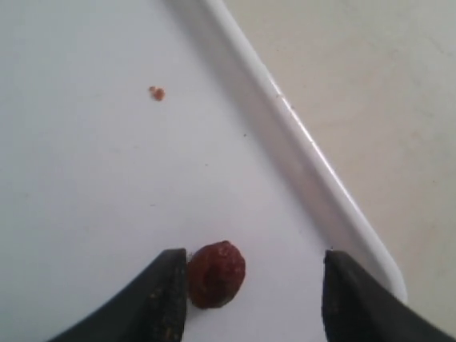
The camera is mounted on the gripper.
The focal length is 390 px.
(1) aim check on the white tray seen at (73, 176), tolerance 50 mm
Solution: No.
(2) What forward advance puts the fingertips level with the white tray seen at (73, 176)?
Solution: 52 mm or so.
